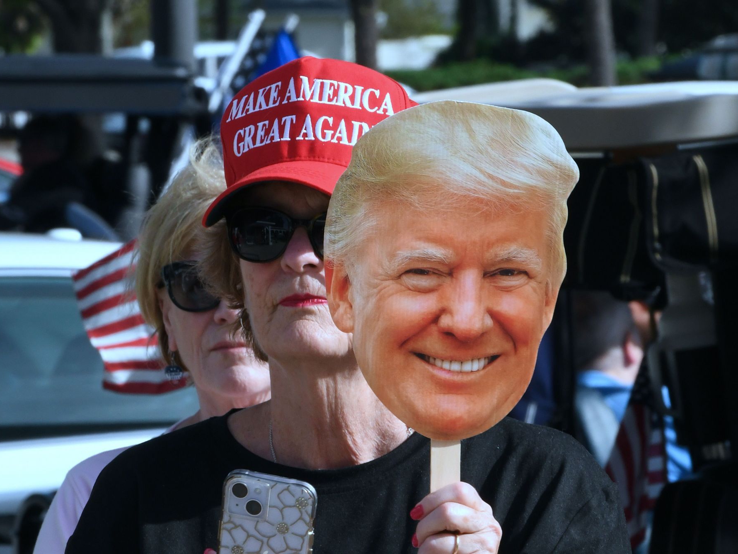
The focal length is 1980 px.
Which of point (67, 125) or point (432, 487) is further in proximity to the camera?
point (67, 125)

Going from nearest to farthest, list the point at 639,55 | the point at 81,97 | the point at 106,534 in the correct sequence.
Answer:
the point at 106,534, the point at 81,97, the point at 639,55

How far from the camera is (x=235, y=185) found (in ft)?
10.1

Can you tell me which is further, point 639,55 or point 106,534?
point 639,55

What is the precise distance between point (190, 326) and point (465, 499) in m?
2.16

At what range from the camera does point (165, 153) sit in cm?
1383

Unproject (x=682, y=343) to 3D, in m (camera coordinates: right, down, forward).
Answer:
(0.92, 0.20, 5.83)

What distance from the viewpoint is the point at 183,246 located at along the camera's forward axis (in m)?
4.47

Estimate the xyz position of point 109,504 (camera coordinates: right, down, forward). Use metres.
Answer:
(-0.40, 0.35, 3.05)

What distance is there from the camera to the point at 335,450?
3.12 metres

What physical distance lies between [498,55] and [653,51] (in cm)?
947

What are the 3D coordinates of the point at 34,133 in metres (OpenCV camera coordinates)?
(-2.36, -1.01, 13.98)

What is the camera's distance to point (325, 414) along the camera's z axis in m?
3.12

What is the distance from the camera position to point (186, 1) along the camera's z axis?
1416 cm

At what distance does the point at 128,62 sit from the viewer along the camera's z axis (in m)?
12.5

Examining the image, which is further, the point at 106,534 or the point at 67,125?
the point at 67,125

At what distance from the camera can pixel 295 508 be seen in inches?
112

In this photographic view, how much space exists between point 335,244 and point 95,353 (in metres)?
4.29

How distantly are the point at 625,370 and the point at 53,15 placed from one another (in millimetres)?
21996

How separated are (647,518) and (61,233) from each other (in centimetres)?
349

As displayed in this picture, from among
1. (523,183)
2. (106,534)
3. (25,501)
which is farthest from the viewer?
(25,501)

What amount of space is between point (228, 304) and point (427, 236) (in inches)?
49.6

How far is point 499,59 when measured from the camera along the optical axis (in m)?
67.2
